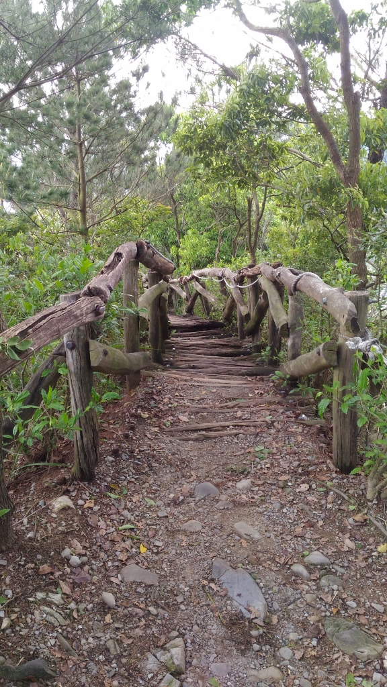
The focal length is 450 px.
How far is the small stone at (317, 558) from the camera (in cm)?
224.2
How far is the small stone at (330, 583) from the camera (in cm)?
211.1
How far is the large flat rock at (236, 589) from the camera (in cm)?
207.2
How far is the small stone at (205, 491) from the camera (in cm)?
283.6
